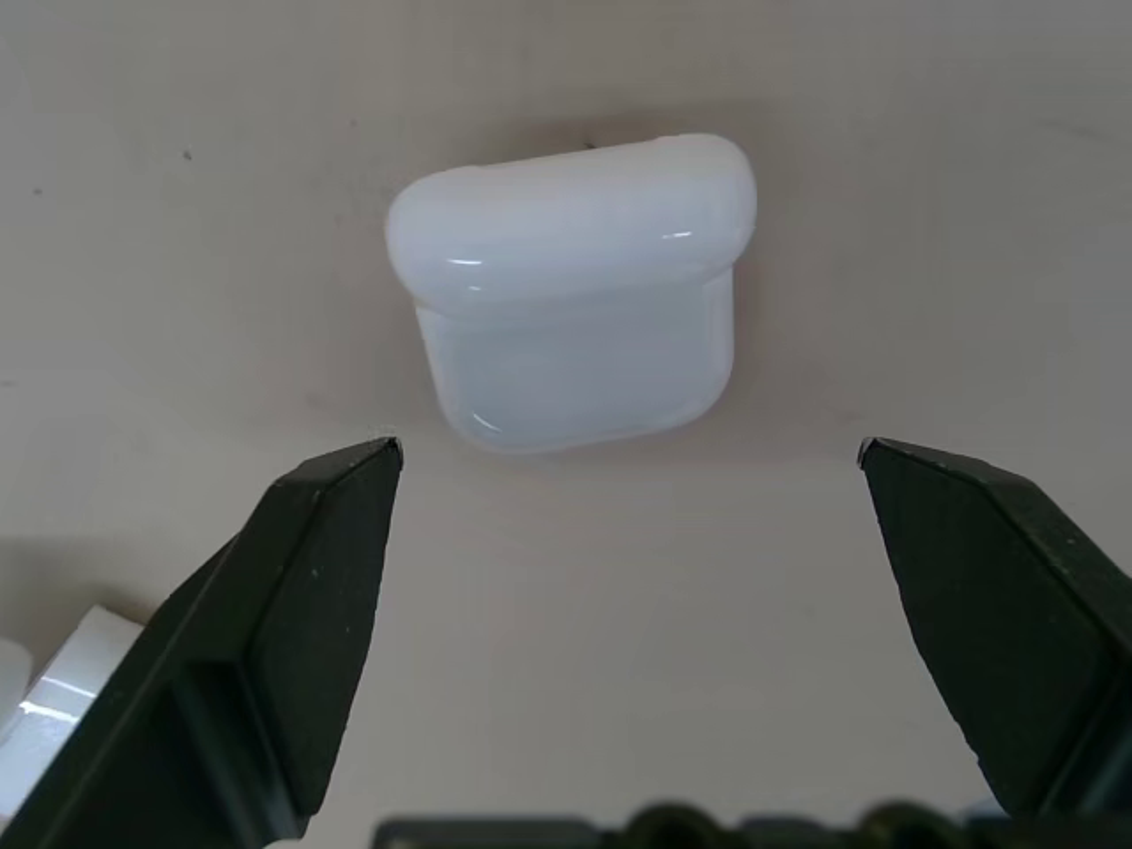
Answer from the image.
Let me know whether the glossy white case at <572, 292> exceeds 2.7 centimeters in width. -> Yes
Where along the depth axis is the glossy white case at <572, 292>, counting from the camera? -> 94 millimeters
